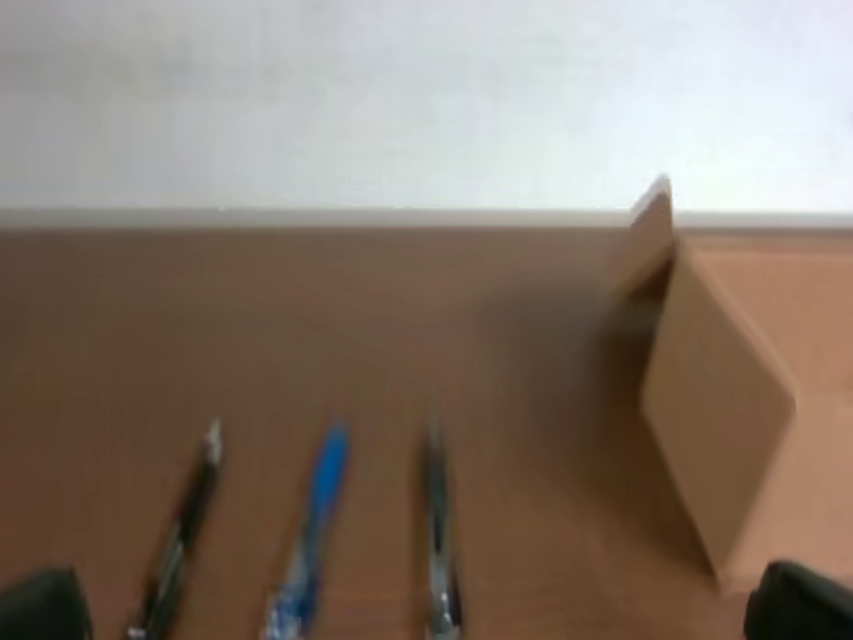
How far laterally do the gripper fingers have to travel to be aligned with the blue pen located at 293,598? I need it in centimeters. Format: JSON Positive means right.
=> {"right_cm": -5.4}
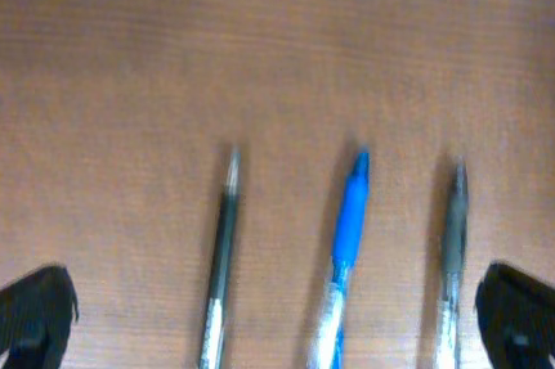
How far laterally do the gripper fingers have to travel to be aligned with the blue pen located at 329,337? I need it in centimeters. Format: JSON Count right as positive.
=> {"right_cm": 2.4}
